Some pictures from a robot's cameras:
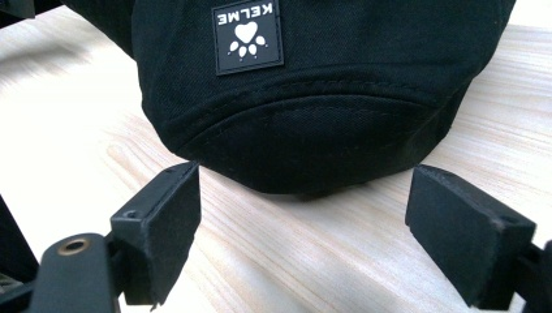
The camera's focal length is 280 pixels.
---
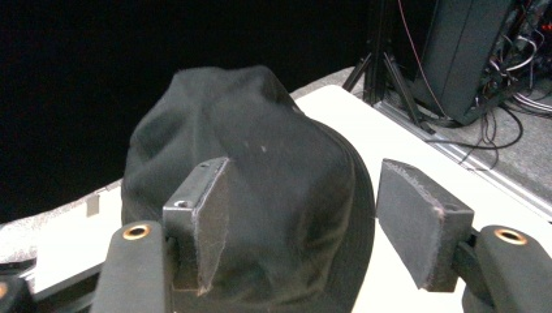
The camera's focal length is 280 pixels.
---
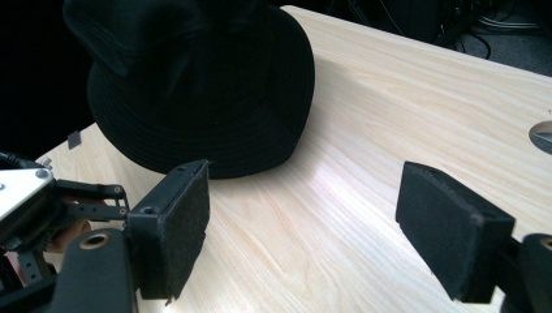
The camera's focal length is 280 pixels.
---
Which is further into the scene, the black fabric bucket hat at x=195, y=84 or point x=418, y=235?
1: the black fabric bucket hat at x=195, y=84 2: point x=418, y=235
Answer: 1
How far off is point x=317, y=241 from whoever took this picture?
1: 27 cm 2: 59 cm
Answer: 1
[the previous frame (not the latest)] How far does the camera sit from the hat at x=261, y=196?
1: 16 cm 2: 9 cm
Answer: 1
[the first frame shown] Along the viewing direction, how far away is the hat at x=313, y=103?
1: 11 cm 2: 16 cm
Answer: 1
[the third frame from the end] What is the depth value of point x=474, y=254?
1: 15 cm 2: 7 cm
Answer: 2
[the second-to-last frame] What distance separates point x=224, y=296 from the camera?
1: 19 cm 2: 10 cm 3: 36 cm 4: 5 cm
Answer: 1
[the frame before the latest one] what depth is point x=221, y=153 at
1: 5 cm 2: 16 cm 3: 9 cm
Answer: 2
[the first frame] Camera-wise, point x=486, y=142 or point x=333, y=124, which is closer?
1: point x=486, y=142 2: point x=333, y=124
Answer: 2
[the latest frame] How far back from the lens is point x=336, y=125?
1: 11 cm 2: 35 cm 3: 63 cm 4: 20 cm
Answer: 2
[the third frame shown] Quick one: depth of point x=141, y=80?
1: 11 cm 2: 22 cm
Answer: 2
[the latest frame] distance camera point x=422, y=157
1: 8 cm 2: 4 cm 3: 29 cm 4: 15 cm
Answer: 3
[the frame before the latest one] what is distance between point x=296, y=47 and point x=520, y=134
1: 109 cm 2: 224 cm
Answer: 1
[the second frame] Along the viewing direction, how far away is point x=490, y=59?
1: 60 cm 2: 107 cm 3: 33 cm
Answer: 2
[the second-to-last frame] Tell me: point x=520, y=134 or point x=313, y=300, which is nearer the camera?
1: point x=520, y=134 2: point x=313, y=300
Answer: 2
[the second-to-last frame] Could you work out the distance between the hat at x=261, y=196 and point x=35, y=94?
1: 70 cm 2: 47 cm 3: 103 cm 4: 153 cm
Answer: 3
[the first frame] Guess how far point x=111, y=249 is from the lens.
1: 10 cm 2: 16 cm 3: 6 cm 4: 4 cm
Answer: 3
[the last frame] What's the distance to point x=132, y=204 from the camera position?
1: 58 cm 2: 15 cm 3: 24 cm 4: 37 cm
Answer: 4
